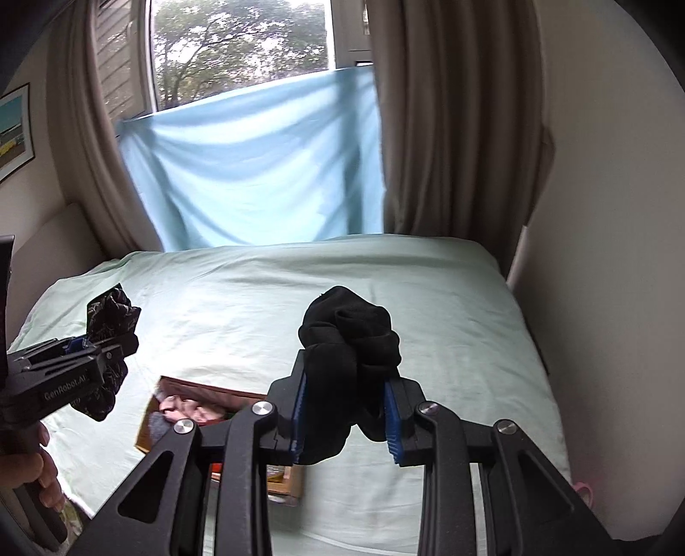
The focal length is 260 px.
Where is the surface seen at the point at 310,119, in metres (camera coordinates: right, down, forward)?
(-0.114, -0.600, 0.791)

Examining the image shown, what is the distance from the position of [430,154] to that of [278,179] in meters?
0.584

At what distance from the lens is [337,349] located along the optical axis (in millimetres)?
97

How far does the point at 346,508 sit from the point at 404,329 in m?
0.403

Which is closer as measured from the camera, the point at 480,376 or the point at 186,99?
the point at 480,376

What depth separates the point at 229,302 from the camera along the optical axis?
714 millimetres

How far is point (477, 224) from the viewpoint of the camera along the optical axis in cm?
82.1

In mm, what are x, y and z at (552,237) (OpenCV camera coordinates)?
(622, -152, 589)

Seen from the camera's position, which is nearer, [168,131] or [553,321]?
[553,321]

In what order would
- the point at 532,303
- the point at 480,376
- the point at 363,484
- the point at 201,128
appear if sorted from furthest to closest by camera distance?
the point at 201,128 > the point at 532,303 > the point at 480,376 > the point at 363,484

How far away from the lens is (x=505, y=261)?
0.826 meters

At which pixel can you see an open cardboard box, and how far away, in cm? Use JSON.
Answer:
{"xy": [143, 433], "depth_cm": 32.8}

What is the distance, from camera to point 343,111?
2.511 feet

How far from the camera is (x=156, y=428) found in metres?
0.329

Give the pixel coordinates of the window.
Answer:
(240, 51)

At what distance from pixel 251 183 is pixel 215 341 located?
66.1 cm

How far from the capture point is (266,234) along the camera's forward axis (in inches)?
43.20

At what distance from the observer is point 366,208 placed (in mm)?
1001

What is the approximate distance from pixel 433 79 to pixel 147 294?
45.46 inches
